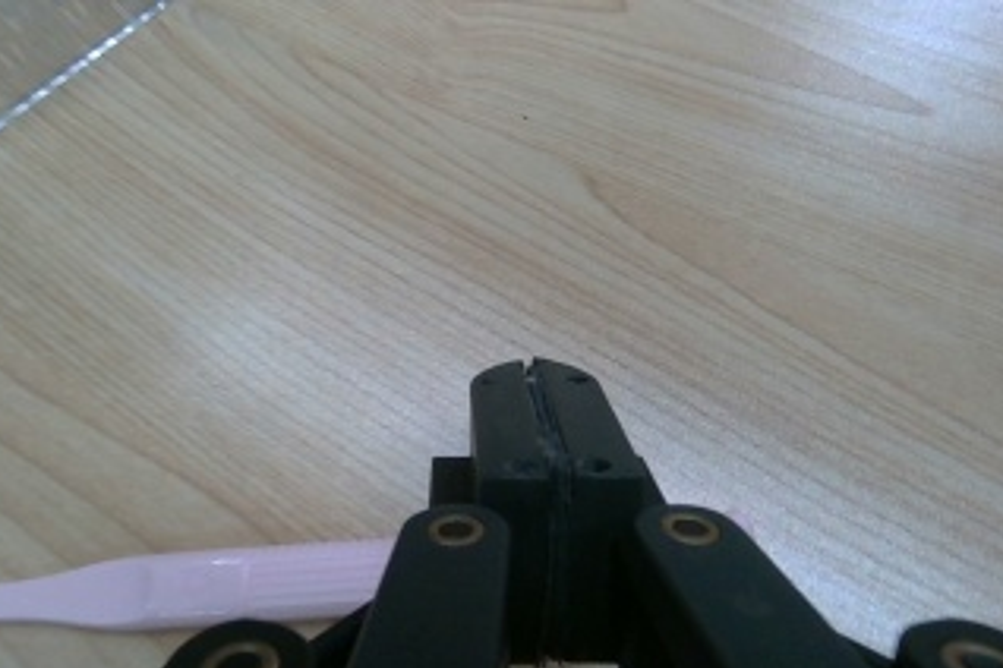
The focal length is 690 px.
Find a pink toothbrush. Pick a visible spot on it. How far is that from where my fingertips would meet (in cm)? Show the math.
Where the fingertips would meet: pixel (523, 417), depth ≈ 11.2 cm
Pink toothbrush: pixel (115, 593), depth ≈ 12.5 cm
Forward = object depth - fingertip depth = 12.5 - 11.2 = 1.3 cm
Right of the fingertips ≈ -7.4 cm
Down from the fingertips ≈ 3.3 cm
Distance = √(forward² + right² + down²) = √(1.3² + (-7.4)² + 3.3²) = 8.2 cm
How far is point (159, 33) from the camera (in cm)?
17.9
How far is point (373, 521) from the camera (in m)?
0.126
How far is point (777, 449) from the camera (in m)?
0.124
